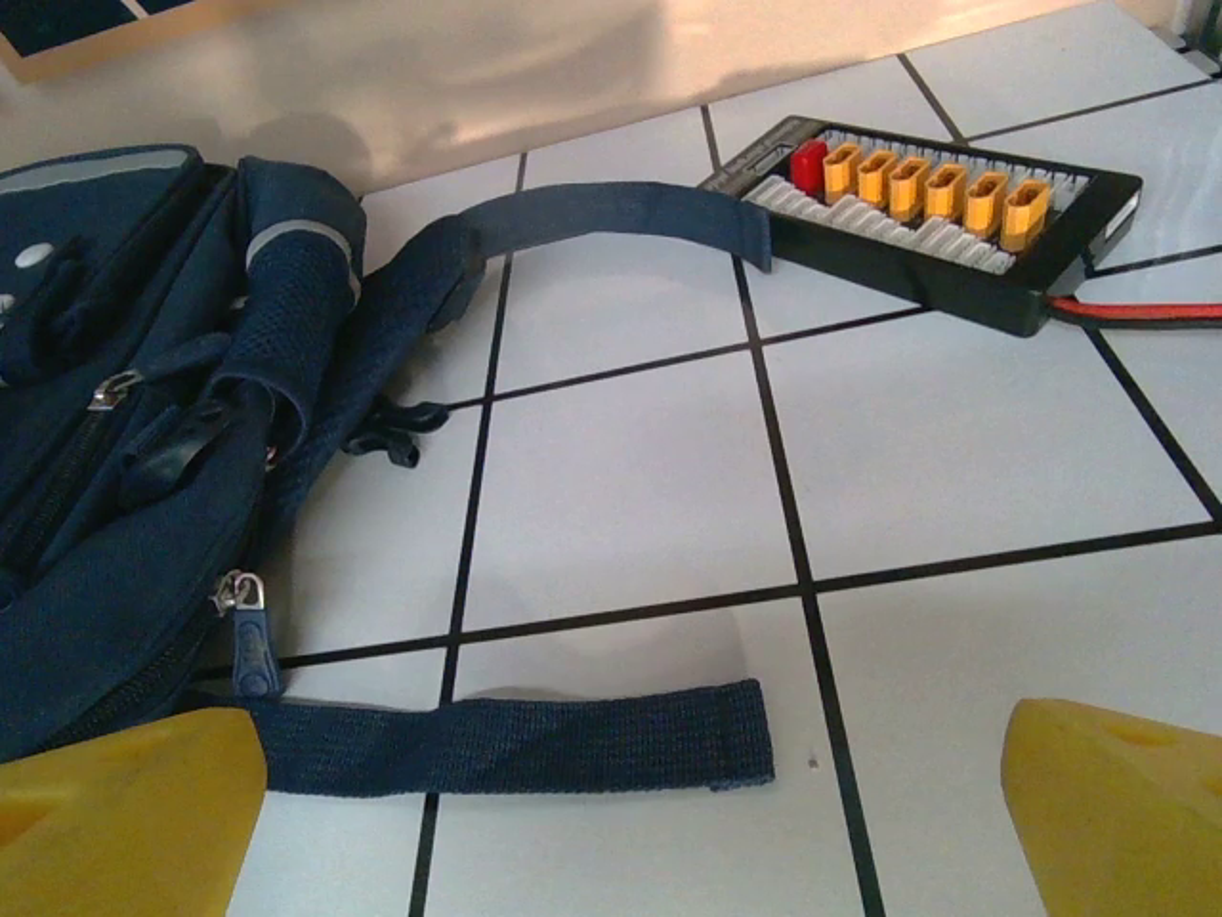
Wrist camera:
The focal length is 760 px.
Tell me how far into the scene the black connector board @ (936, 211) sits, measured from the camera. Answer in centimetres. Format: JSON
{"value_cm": 25.7}
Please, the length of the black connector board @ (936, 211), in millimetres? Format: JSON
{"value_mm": 144}
